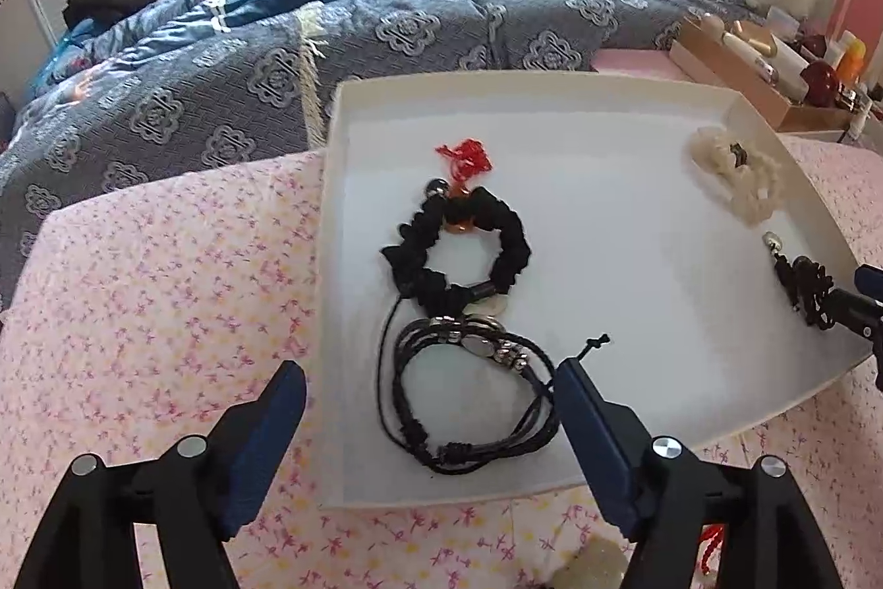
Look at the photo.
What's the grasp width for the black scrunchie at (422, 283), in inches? My estimate is 2.6 in.
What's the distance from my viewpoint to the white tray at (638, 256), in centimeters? Estimated at 20.0 cm.
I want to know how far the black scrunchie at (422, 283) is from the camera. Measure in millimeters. Maybe 179 mm.
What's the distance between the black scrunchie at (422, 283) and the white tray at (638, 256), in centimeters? Just about 11.8 cm.
